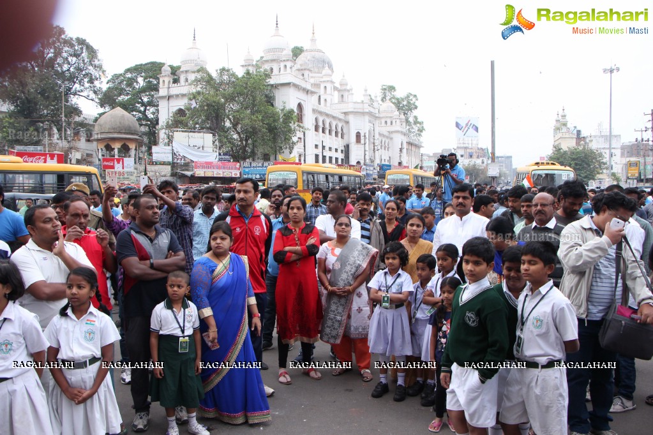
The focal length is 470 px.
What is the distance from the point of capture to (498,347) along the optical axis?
2676 millimetres

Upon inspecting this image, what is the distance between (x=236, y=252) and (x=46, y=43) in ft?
8.38

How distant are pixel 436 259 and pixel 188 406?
2.41 meters

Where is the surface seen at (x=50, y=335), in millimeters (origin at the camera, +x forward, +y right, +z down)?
(2900, -1690, 722)

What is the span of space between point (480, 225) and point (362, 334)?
5.11ft

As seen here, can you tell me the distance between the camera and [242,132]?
37.2 m

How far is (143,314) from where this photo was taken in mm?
3568

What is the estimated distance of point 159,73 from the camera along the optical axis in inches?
2184

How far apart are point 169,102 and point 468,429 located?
175ft

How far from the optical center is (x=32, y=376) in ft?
8.80

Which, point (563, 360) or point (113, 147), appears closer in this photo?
point (563, 360)

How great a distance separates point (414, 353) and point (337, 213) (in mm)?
1809

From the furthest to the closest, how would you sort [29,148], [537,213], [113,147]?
[113,147] > [29,148] > [537,213]

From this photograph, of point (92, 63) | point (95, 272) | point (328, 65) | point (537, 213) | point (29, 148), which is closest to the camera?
point (95, 272)

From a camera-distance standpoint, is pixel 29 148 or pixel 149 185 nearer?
pixel 149 185

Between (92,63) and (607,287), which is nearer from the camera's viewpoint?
(607,287)

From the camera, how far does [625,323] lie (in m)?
3.14

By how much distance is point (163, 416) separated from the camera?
383 centimetres

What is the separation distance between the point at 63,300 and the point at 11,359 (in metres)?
0.63

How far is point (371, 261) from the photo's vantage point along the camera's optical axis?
4.73 metres

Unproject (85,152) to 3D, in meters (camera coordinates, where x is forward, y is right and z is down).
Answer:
(40.97, -20.89, -5.67)

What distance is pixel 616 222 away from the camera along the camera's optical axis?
3189 millimetres

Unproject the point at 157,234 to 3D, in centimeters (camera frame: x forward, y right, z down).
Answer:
(376, -134, 13)
